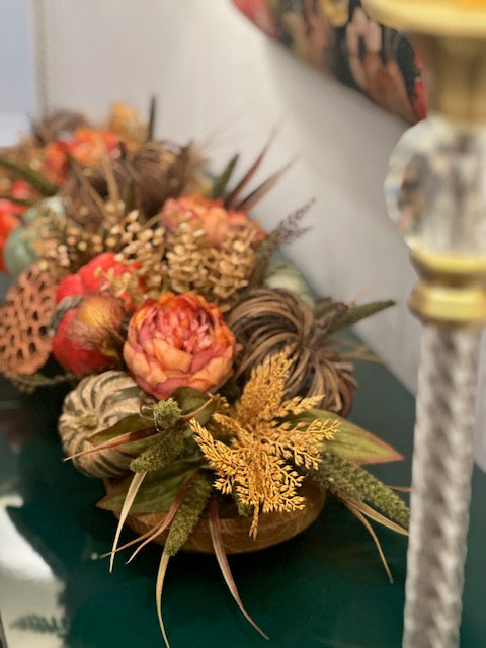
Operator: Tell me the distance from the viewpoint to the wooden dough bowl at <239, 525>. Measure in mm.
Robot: 1382 millimetres
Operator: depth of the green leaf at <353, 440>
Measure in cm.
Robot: 141.9 centimetres
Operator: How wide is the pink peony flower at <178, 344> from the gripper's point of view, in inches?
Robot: 4.0 inches
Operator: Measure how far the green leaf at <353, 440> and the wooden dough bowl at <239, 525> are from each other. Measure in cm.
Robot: 13.1 centimetres
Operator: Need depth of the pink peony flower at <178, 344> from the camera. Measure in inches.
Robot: 56.0 inches
